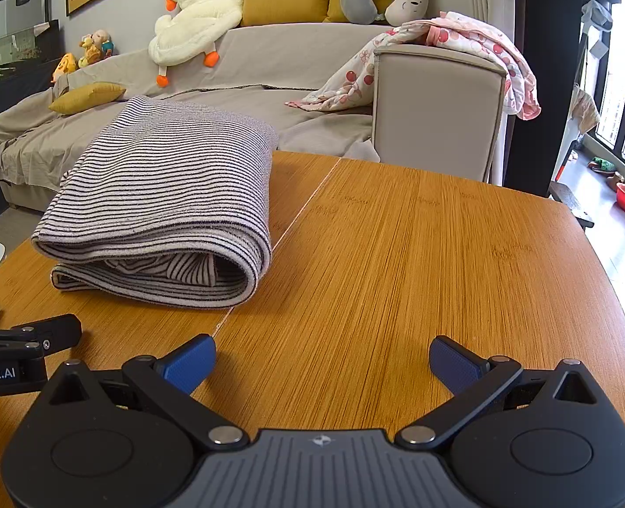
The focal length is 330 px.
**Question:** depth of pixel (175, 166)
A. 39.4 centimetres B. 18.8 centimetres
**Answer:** B

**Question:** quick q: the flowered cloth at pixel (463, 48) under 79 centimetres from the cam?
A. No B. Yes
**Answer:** B

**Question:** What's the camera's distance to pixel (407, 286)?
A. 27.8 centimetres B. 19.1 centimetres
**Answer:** B

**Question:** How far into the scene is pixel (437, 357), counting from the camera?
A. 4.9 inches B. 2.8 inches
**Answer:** A

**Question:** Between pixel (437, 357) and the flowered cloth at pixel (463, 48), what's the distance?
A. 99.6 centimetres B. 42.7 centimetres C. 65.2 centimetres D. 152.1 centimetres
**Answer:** C

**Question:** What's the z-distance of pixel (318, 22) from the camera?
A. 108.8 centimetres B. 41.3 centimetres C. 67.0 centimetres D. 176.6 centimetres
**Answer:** A

